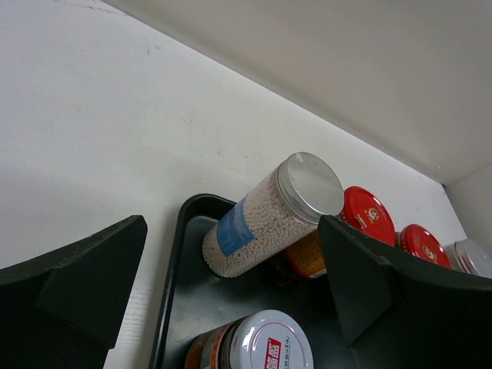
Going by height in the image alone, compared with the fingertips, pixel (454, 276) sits lower.
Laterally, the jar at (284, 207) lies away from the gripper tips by 0.038 m right.
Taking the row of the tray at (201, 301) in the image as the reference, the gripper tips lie above it.
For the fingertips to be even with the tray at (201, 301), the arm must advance 0.017 m.
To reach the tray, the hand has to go left.
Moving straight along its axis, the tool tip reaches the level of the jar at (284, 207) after 0.048 m.
